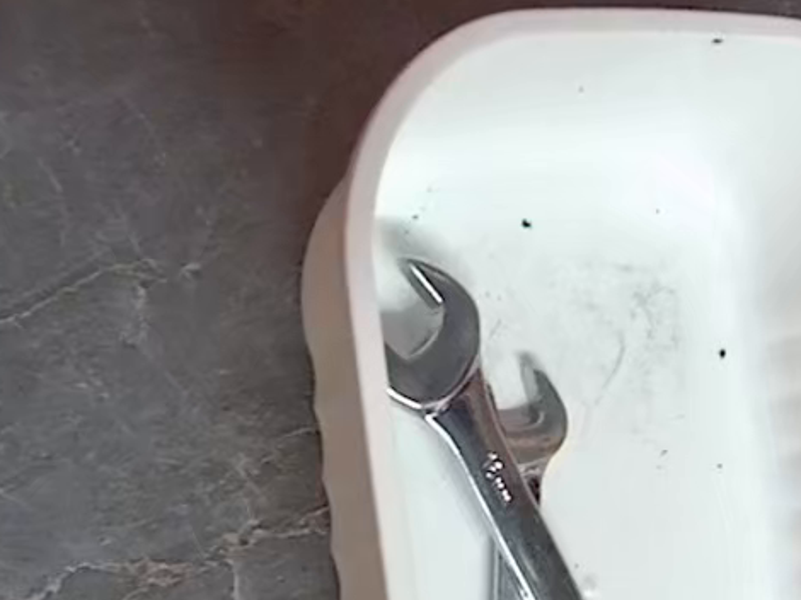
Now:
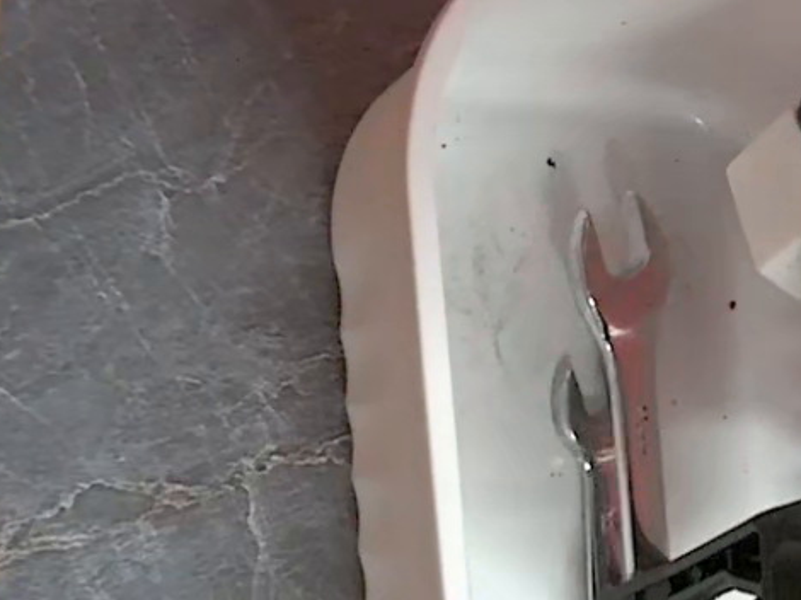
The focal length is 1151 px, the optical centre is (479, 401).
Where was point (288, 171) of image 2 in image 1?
[262, 254]
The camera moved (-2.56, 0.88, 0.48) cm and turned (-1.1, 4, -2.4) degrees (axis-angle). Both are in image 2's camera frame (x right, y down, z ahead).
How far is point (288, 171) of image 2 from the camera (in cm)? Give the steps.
In image 1: (262, 254)
Lens distortion: small, but non-square pixels can throw off triangulation
Estimated depth ≈ 26.7 cm
